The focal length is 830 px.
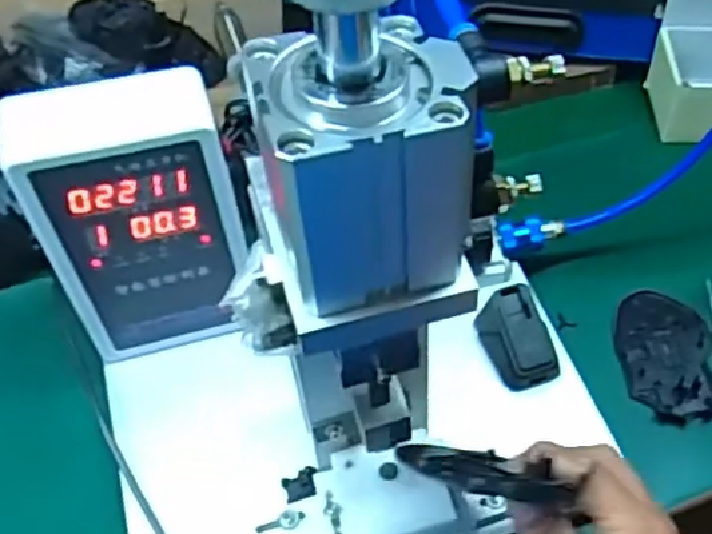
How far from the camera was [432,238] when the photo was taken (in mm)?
301

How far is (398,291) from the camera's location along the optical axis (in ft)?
1.021

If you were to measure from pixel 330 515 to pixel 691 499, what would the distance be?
234 millimetres

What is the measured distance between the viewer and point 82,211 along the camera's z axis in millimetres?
496

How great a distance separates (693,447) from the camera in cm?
54.4

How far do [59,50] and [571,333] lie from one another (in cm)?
51.6

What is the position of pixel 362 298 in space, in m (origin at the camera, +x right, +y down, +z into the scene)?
(0.004, 0.012, 0.308)

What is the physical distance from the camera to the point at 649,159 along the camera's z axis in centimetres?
73.9

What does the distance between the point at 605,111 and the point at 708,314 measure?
10.61 inches

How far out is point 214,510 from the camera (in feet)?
1.694

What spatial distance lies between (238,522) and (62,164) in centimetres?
22.5

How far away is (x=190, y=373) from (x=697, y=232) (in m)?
0.416

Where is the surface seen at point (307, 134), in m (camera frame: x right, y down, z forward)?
(-0.013, -0.040, 0.259)

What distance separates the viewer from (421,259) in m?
0.307

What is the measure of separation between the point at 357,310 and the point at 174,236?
24.4 centimetres

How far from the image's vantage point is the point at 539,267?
633mm

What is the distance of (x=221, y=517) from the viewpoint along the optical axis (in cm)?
51.1

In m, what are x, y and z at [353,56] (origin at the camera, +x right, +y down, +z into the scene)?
(0.000, -0.064, 0.263)
